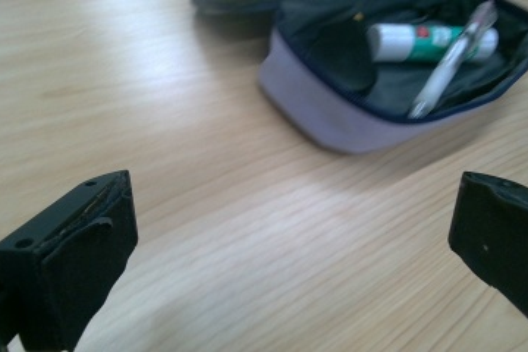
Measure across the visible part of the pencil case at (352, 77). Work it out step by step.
Actual size ≈ 17.3 cm
Edges: (260, 77), (519, 77)
Size in pixels = 519 − 260 = 259 px
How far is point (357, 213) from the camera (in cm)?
16.9
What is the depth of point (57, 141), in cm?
17.2
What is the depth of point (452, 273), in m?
0.156
